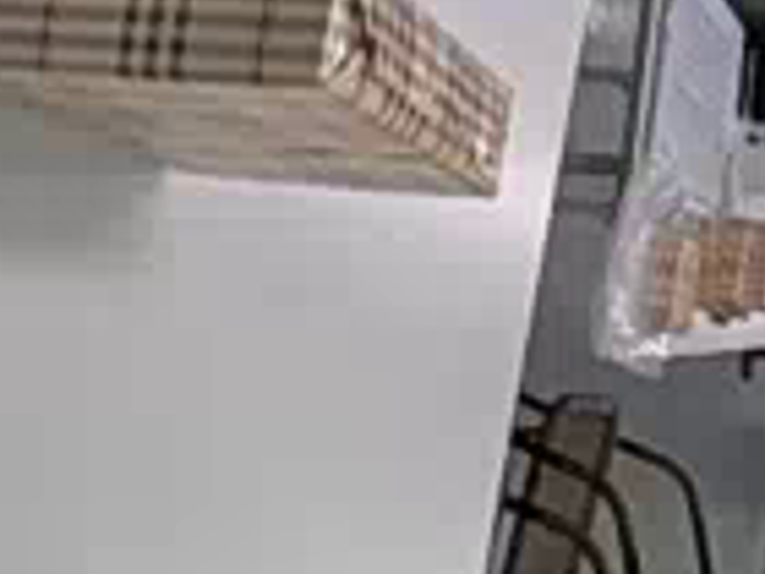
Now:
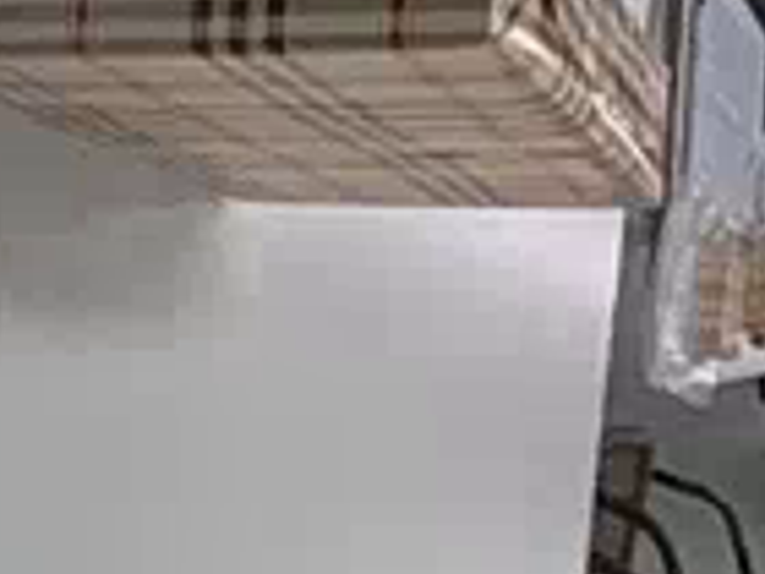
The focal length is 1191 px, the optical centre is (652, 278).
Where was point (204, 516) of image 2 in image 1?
[135, 421]
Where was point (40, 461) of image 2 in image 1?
[3, 364]
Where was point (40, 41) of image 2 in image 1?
[14, 57]
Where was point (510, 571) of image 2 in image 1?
[417, 499]
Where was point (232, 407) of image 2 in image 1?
[163, 336]
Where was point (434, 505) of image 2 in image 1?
[344, 434]
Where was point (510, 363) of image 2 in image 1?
[426, 320]
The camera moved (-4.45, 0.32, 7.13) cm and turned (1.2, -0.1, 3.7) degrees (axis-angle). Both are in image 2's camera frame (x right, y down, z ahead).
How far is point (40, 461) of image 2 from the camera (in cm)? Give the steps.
Match in image 1: (3, 364)
Lens distortion: small
With the camera's turn undone = (3, 364) rotated by (-1.2, 0.1, -3.7) degrees = (12, 431)
Parallax in y = 431 − 461 = -30 px
Pixels from centre = 431 − 278 = 153 px
Depth = (focal length × move down − pixels from centre × move ahead) ÷ parallax = (1191 × 0.32 − 153 × 7.13) ÷ (-30) = (381.12 − 1090.89) ÷ (-30) = -709.77 ÷ (-30) = 23.7 cm
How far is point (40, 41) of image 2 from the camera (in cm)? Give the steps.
Match in image 1: (14, 57)
Lens distortion: small
With the camera's turn undone = (14, 57) rotated by (-1.2, 0.1, -3.7) degrees = (7, 124)
Parallax in y = 124 − 41 = 83 px
Pixels from centre = 124 − 278 = -154 px
Depth = (focal length × move down − pixels from centre × move ahead) ÷ parallax = (1191 × 0.32 − (-154) × 7.13) ÷ 83 = (381.12 − (-1098.02)) ÷ 83 = 1479.14 ÷ 83 = 17.8 cm
